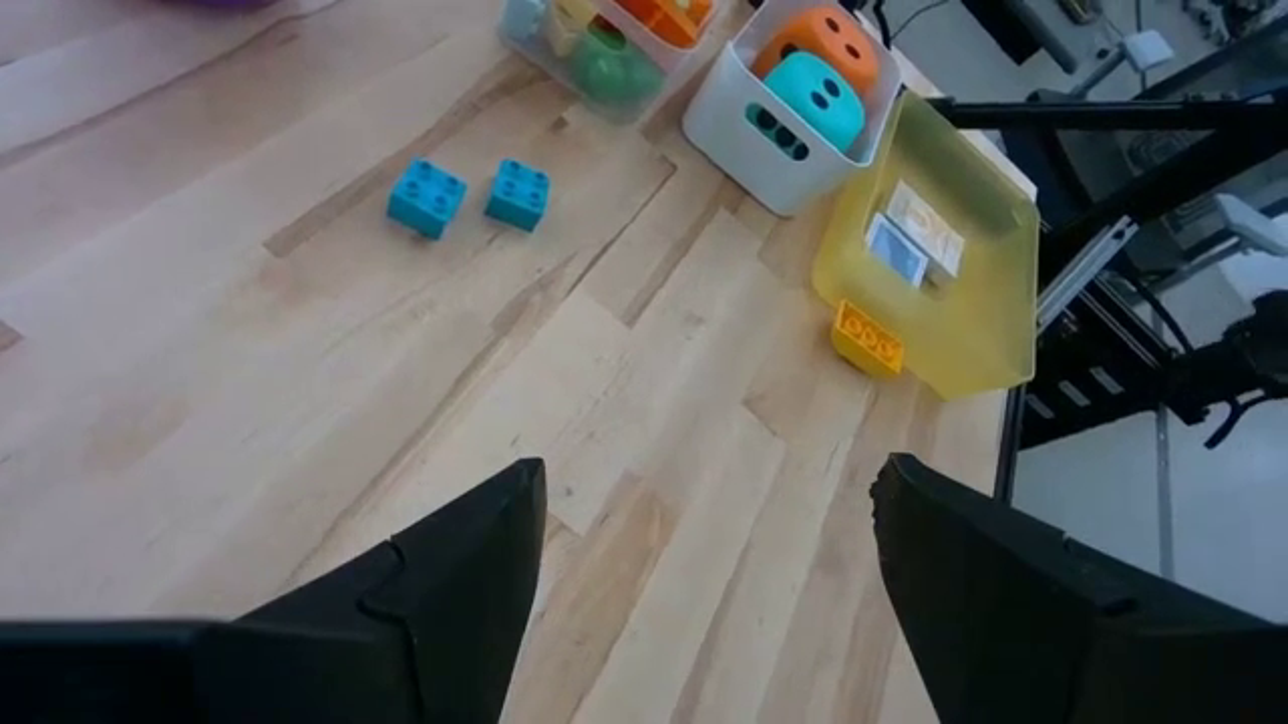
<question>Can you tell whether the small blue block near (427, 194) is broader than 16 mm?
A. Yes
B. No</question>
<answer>A. Yes</answer>
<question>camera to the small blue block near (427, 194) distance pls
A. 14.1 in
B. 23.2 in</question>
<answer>A. 14.1 in</answer>
